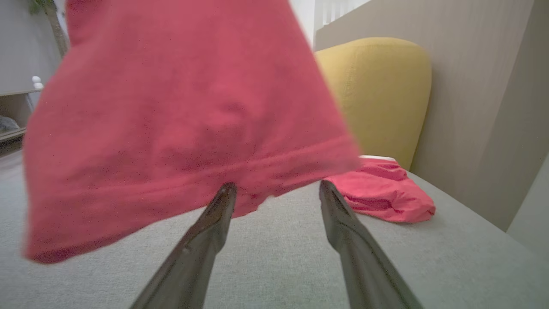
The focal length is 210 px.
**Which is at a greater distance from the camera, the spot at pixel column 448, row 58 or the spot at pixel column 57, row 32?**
The spot at pixel column 57, row 32

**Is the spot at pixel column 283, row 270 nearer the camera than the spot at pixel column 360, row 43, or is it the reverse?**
The spot at pixel column 283, row 270

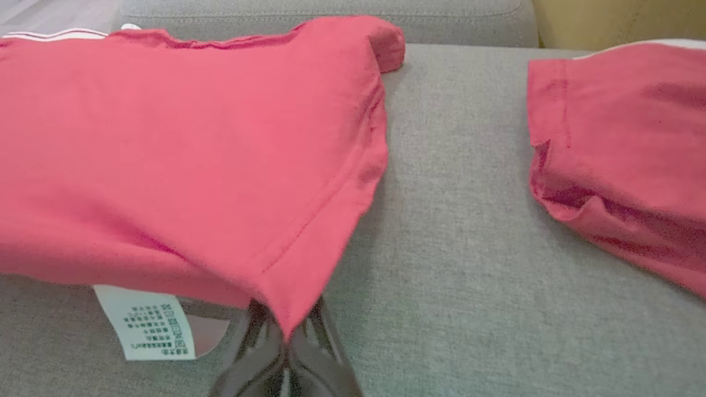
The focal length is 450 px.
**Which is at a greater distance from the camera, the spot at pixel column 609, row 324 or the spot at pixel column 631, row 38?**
The spot at pixel column 631, row 38

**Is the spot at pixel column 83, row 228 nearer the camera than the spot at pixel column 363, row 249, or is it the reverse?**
The spot at pixel column 83, row 228

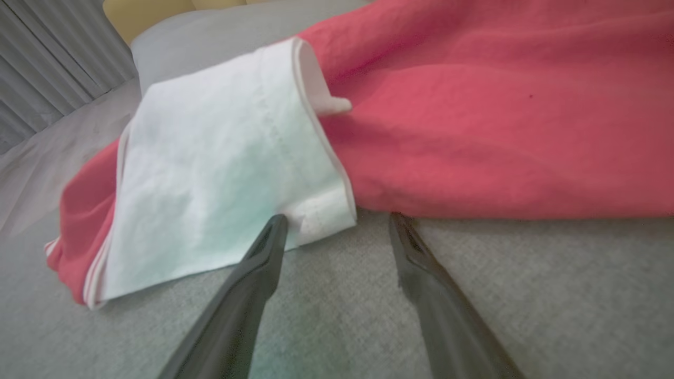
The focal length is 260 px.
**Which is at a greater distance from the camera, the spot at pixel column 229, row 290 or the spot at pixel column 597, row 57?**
The spot at pixel column 597, row 57

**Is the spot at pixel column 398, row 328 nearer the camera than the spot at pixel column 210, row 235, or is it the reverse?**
The spot at pixel column 398, row 328

